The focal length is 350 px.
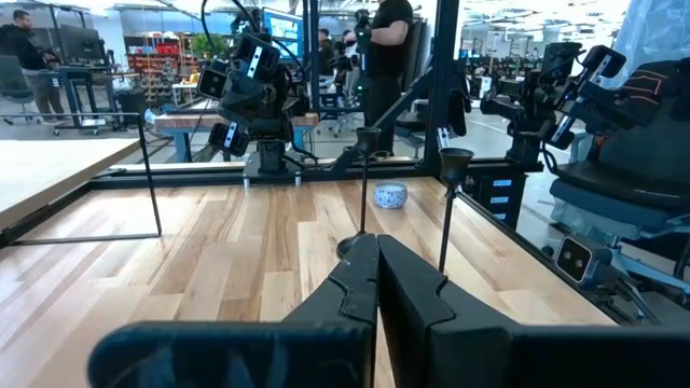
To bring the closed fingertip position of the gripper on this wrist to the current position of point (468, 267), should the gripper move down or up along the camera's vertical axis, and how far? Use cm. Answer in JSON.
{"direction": "down", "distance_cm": 7.3}

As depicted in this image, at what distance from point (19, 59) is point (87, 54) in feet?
2.779

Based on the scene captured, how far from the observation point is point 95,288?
1.326 ft

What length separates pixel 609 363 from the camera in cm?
3.5

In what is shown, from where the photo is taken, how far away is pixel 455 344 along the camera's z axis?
51 mm

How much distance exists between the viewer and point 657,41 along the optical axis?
6.176ft

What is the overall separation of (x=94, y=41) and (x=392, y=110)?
196.81 inches

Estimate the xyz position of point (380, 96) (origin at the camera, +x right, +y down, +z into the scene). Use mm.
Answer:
(191, -591, 2042)

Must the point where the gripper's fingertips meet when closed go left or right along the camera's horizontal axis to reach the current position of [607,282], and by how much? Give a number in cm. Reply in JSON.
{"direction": "right", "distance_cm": 27.7}

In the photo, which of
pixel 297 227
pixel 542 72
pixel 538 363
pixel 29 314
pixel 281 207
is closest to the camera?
pixel 538 363

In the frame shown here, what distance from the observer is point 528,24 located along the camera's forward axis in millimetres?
3904

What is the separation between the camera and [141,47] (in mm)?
4166

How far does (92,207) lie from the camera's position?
627mm

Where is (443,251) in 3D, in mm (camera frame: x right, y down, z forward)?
(101, 57, 366)

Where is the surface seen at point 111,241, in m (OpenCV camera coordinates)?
(-0.348, 0.066, 0.511)

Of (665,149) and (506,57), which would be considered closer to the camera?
(665,149)

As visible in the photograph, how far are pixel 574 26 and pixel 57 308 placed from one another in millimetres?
4885

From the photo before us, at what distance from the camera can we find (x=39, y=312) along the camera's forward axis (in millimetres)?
365

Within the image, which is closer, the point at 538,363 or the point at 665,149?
the point at 538,363

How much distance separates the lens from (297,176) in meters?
0.762

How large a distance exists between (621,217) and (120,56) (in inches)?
205.45

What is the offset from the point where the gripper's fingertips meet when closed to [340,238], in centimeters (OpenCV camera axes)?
(-2.1, 4.3, 42.0)

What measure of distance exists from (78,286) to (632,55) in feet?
8.891

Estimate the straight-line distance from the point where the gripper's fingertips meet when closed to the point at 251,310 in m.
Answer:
0.304

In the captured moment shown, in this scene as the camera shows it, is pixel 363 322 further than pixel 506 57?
No

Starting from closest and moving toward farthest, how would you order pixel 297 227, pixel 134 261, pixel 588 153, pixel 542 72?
pixel 134 261, pixel 297 227, pixel 542 72, pixel 588 153

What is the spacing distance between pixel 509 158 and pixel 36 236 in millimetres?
975
